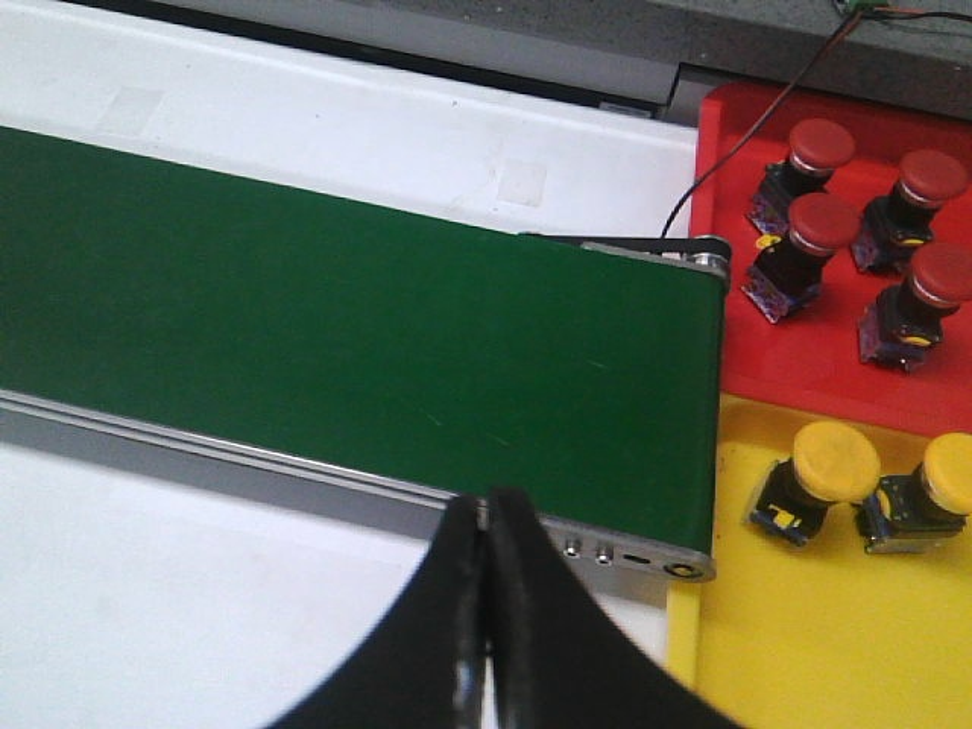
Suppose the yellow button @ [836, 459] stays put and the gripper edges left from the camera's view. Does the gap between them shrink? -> no
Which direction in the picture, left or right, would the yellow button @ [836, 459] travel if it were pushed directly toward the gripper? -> left
